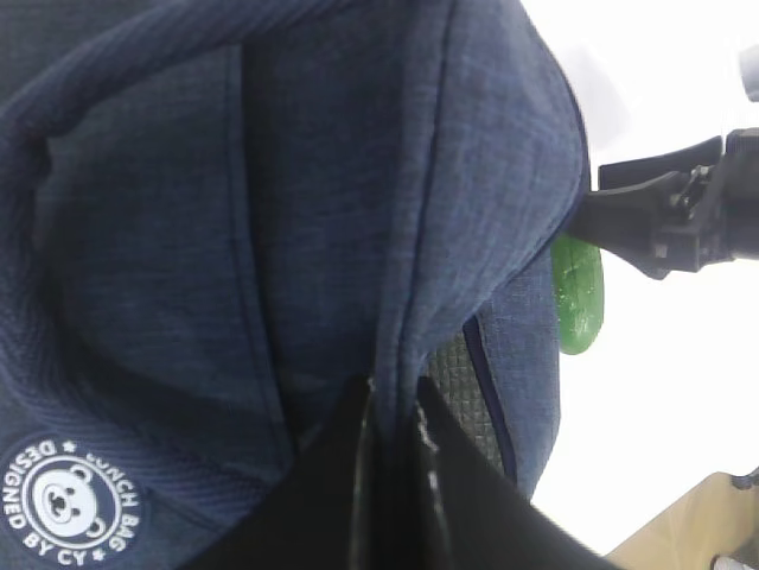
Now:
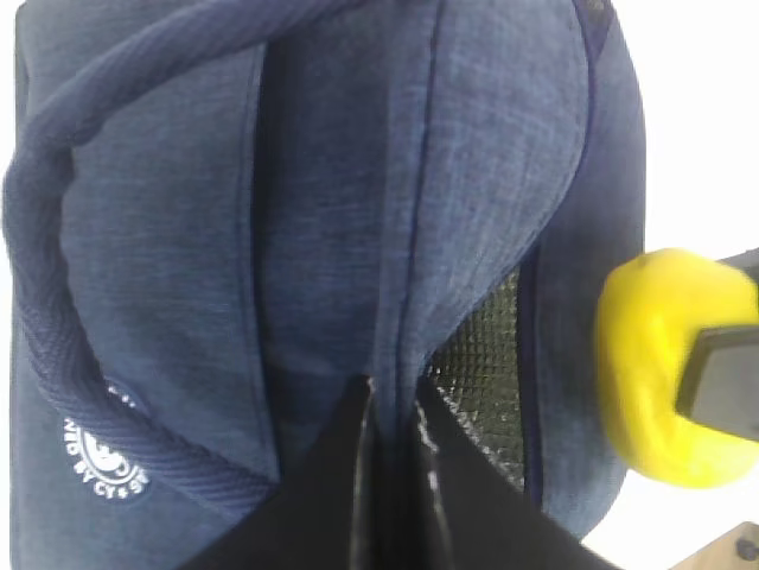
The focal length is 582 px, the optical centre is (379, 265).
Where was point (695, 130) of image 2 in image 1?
[661, 91]
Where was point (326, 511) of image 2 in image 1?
on the gripper
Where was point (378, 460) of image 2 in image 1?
on the gripper
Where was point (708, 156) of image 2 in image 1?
[678, 117]
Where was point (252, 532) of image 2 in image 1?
on the gripper
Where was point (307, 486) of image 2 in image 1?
on the gripper
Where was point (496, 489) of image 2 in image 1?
on the gripper
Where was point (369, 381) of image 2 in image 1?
on the gripper
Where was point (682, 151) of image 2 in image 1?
[649, 116]
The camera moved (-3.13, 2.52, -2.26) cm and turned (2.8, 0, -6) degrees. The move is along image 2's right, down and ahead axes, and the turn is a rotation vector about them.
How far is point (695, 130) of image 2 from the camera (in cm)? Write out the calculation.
Same point in image 1: (661, 91)
Lens distortion: small
With the camera's turn undone = (661, 91) rotated by (-2.8, 0, 6) degrees = (673, 151)
Shift in x = 673 - 695 = -22 px
Pixels from centre = 673 - 379 = 294 px
Depth = (focal length × move right - pixels from centre × move ahead) / shift = (582 × (-3.13) - 294 × (-2.26)) / (-22) = (-1821.66 - (-664.44)) / (-22) = -1157.22 / (-22) = 52.6 cm
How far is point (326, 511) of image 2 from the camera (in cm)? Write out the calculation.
Same point in image 1: it moves with the camera, so can't triangulate
Estimated depth ≈ 7.2 cm
